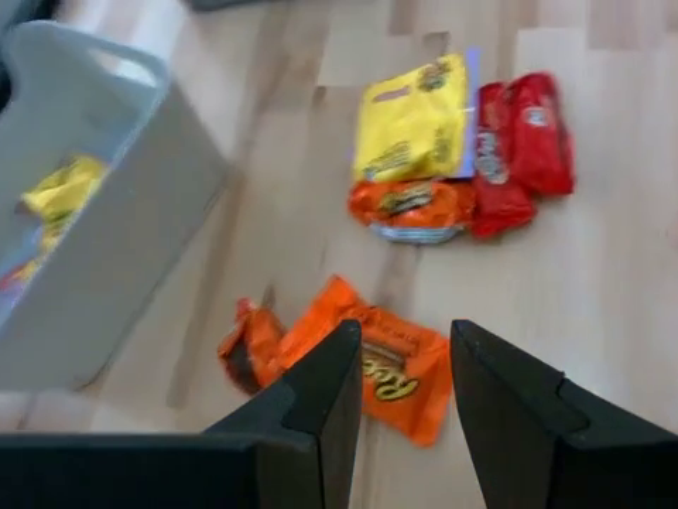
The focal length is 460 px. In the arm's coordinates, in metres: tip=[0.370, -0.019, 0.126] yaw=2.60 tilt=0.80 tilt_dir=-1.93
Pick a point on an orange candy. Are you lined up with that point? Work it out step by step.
Orange candy: pixel (383, 371)
Going straight down, the gripper lands at: (437, 404)
Error right in the image ~ -0.024 m
Error up in the image ~ 0.015 m
Image right, in the arm's axes = (cos(yaw), sin(yaw)) = (cos(2.60), sin(2.60)) = (-0.857, 0.516)
Image up, in the arm's axes = (-sin(yaw), cos(yaw)) = (-0.516, -0.857)
Move = error right * image right + error up * image up = -0.024 * (-0.857, 0.516) + 0.015 * (-0.516, -0.857) = (0.013, -0.025) m
Target = tip + move = (0.370, -0.019) + (0.013, -0.025) = (0.383, -0.044) m
Length of the move = sqrt(0.013**2 + (-0.025)**2) = 0.028 m
Lined up (within 0.02 m)? 0.028 >= 0.02, so no
